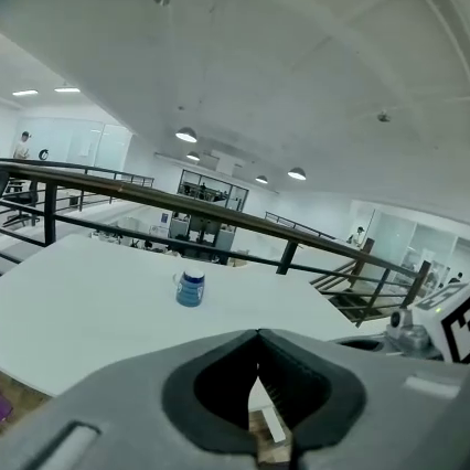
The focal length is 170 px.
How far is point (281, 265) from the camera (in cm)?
110.1
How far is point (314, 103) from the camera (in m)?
2.710
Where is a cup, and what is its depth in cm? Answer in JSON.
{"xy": [190, 288], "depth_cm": 43.9}
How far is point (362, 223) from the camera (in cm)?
509.3
